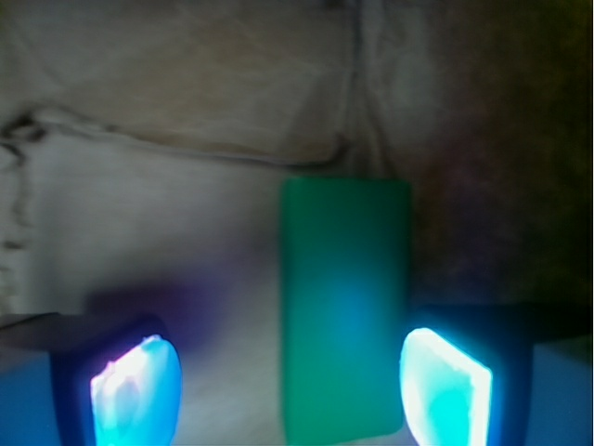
Estimate the real-world distance between the green block near (345, 307) and the spot at (303, 106).
a. 2.4 cm b. 5.0 cm
=> b
does the green block near (345, 307) exceed 4 cm in distance from the camera
a. No b. Yes
=> b
What distance separates the spot at (133, 232) from the camera?
a. 4.8 cm b. 7.6 cm c. 3.0 cm d. 12.0 cm
=> b
What's the distance from my viewpoint to the spot at (314, 151)?
a. 7.9 cm b. 13.2 cm
=> a
The spot at (303, 106) is how far from the camera?
a. 4.5 cm b. 7.6 cm
=> b
I need the actual distance from the spot at (83, 141) to the spot at (321, 81), not the on-screen one.
a. 6.2 cm b. 3.2 cm
=> a
Depth to the spot at (83, 141), please.
a. 7.4 cm b. 10.3 cm
=> a
Let me know the depth of the spot at (321, 81).
a. 13.4 cm b. 4.4 cm c. 7.7 cm d. 2.5 cm
=> c
